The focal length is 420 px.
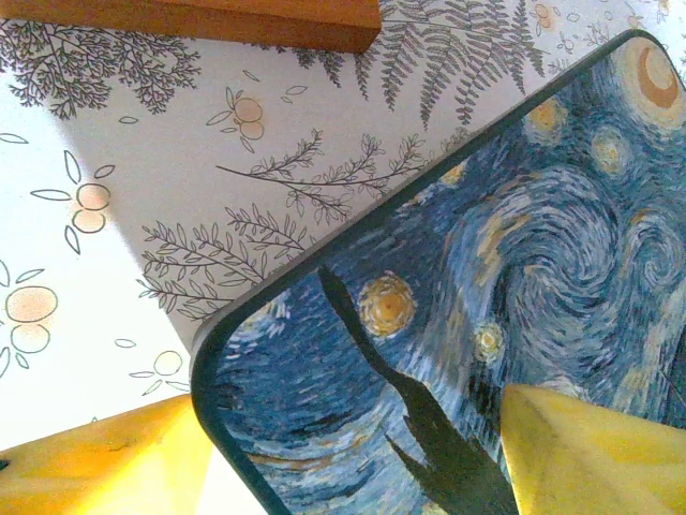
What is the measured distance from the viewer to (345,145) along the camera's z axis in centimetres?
17.1

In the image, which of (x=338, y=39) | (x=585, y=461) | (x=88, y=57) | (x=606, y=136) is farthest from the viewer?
(x=338, y=39)

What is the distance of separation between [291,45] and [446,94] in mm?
75

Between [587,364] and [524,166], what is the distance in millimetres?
52

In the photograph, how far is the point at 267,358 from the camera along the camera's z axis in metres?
0.077

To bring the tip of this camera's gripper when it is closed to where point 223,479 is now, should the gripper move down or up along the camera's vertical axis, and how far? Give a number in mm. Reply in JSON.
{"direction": "down", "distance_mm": 39}

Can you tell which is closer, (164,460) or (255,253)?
(164,460)

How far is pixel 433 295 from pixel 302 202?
0.085 m

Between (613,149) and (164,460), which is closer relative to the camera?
(164,460)

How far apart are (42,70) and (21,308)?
0.076 meters

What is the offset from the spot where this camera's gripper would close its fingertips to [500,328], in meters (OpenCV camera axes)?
(0.033, -0.018, 0.001)

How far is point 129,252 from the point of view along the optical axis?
13.6cm

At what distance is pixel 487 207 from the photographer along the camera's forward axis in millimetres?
98

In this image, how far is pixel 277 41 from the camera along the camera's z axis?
162 mm

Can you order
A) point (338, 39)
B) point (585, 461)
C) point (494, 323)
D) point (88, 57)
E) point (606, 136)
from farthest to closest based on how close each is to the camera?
point (338, 39) > point (88, 57) > point (606, 136) > point (494, 323) > point (585, 461)

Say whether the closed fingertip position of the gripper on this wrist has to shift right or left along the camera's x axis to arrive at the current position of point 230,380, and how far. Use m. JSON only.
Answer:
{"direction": "left", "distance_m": 0.023}

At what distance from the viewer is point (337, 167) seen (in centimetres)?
16.8

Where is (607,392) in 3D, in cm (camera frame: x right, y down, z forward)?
(6.7, 3.4, 10.6)

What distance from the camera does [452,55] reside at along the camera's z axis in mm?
199

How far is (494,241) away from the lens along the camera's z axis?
97mm

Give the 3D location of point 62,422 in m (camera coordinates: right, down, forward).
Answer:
(-0.085, 0.049, 0.123)

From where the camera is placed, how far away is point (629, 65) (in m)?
0.124

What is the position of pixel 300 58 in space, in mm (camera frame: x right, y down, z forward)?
(-19, -81, 168)

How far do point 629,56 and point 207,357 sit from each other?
144 mm

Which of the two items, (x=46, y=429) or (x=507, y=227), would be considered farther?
(x=46, y=429)

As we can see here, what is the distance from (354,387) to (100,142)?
118 millimetres

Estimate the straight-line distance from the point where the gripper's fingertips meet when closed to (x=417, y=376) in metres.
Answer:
0.018
